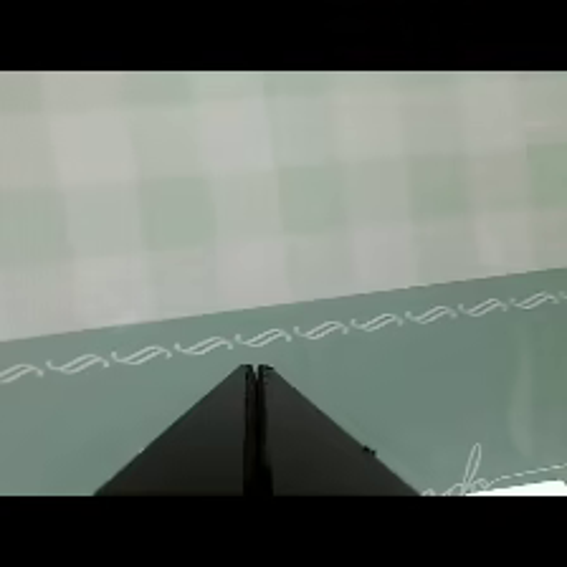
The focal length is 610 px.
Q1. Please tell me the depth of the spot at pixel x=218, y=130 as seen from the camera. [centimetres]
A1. Roughly 33.9 centimetres from the viewpoint.

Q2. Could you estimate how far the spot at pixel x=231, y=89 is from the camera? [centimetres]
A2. That's 33.9 centimetres.

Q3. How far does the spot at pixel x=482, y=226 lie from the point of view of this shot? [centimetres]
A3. About 38.0 centimetres from the camera.

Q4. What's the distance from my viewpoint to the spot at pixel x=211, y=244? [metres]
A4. It's 0.344 metres away.

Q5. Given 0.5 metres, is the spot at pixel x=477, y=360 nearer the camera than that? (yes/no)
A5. yes

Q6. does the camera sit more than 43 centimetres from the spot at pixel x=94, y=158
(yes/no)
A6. no

